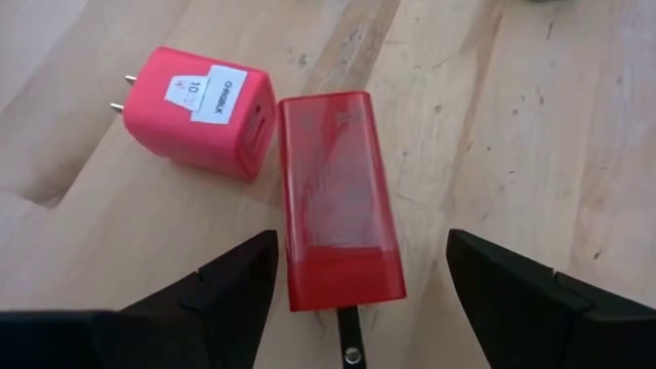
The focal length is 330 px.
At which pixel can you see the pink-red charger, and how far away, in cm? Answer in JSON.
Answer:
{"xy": [197, 113], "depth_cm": 9.9}

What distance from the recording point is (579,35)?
0.488 ft

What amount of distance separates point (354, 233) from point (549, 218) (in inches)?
3.21

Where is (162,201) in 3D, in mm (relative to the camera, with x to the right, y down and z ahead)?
(-64, 6, 125)

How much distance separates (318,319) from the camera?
4.40 inches

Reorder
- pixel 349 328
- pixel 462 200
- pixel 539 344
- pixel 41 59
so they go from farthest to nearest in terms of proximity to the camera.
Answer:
pixel 41 59 > pixel 462 200 > pixel 349 328 > pixel 539 344

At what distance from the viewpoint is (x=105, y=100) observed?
13.9cm

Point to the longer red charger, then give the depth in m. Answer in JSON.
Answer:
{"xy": [336, 200], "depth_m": 0.094}

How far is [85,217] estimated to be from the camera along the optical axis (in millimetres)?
124

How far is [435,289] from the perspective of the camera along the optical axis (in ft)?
0.376

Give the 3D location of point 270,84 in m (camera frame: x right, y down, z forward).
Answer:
(-0.021, -0.034, 0.112)

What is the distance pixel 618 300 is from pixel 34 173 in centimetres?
18.6

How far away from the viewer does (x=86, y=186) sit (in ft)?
0.418

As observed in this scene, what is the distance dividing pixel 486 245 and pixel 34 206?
6.31 inches

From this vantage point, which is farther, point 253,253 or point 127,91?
point 127,91

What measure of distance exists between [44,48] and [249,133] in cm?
11.9

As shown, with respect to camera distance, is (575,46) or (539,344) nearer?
(539,344)

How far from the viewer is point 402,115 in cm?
13.6

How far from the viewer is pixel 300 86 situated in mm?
141
